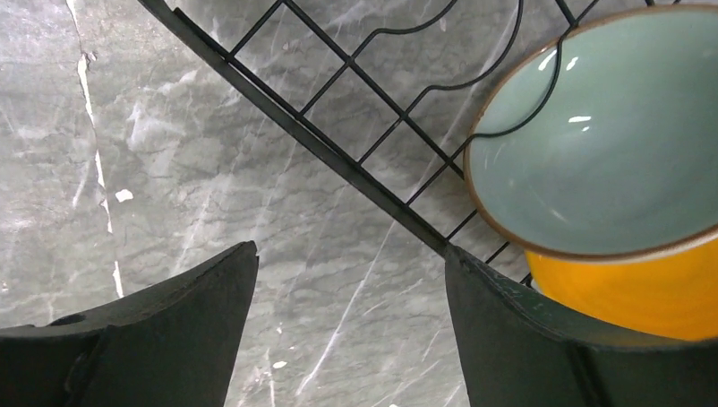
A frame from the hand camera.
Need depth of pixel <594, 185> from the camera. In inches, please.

Approx. 6.8 inches

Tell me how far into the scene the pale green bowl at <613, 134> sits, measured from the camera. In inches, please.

Approx. 6.9 inches

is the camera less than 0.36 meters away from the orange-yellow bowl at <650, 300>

Yes

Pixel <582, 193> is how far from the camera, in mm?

Approx. 175 millimeters

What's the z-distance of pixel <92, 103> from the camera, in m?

Approx. 0.169 meters

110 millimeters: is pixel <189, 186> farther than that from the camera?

Yes

